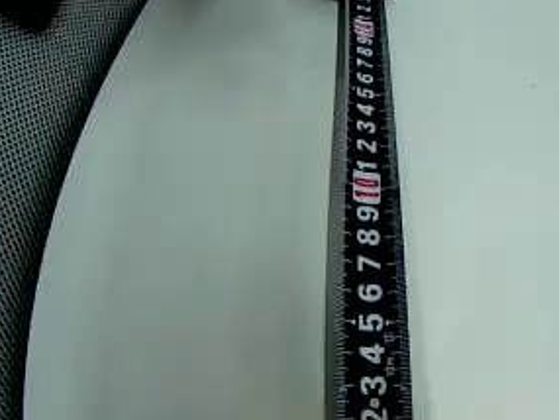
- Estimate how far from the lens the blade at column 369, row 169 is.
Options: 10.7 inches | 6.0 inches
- 6.0 inches
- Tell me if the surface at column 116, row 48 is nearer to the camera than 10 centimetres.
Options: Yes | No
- No
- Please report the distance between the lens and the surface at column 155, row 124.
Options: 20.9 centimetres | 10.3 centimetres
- 20.9 centimetres
